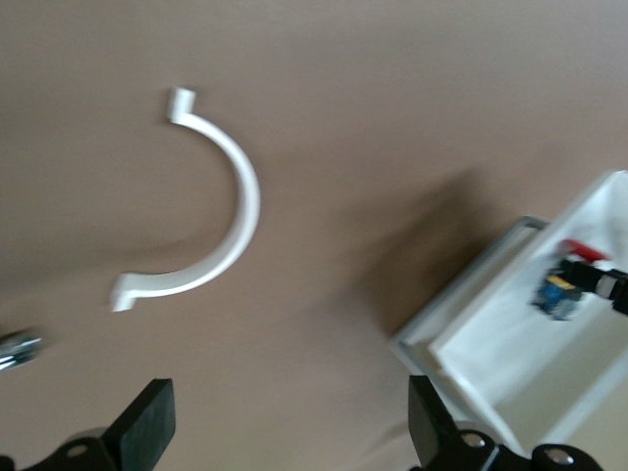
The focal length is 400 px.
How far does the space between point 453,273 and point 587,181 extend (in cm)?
28.5

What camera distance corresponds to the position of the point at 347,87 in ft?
1.229

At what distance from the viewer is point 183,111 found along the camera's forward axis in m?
0.303

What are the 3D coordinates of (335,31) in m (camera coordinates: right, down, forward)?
(0.019, -0.180, 0.347)

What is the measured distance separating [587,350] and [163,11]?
22.05 inches

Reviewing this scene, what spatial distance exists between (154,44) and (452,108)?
0.311 meters

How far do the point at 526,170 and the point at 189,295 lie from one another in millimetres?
470

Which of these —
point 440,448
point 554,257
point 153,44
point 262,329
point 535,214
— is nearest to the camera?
point 440,448

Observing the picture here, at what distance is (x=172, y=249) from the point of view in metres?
0.364

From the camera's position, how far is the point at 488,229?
0.563 m

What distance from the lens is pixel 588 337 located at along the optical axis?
472 millimetres

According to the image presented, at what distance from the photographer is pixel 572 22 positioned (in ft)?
1.537

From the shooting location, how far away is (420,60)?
0.397 metres

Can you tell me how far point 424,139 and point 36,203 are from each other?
1.222ft

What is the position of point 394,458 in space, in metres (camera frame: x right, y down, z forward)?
(0.150, 0.413, 0.728)

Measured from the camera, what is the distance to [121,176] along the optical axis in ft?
1.044

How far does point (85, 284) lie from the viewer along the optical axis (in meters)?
0.341

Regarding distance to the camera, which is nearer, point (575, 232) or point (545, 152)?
point (575, 232)

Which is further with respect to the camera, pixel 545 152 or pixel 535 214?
pixel 535 214

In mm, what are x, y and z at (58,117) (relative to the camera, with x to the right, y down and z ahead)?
(-182, -85, 283)

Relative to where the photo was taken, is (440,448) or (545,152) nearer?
(440,448)

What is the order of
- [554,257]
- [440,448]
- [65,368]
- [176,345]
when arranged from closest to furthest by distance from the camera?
[440,448]
[65,368]
[176,345]
[554,257]
